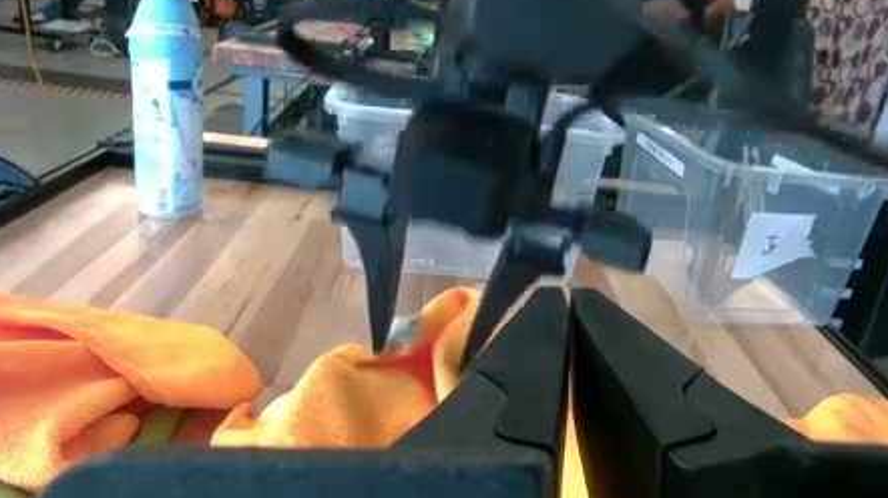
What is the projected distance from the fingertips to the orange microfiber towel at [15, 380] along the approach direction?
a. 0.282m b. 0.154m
b. 0.154m
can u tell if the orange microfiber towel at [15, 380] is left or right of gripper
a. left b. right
a. left
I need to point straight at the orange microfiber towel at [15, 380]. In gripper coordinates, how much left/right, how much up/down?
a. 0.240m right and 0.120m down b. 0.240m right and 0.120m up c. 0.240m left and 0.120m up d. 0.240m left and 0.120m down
d. 0.240m left and 0.120m down
